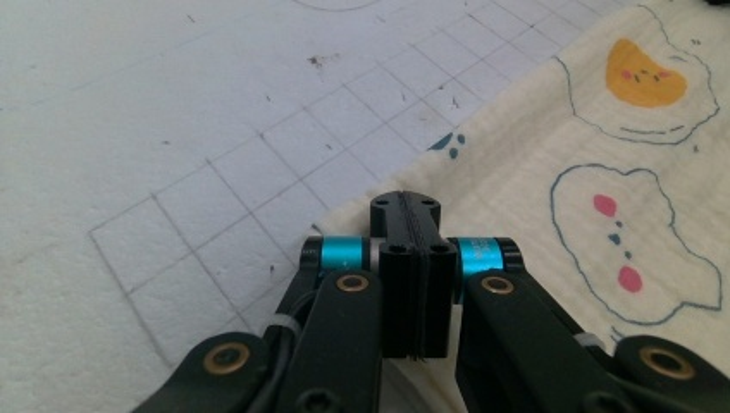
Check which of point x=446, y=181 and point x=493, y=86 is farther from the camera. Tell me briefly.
Between point x=446, y=181 and point x=493, y=86, the object deeper in the scene is point x=493, y=86.
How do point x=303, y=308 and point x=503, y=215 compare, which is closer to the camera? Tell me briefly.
In the depth comparison of point x=303, y=308 and point x=503, y=215, the closer one is point x=303, y=308.
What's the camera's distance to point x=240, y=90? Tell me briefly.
From where the picture was taken, point x=240, y=90 is about 0.14 meters away.
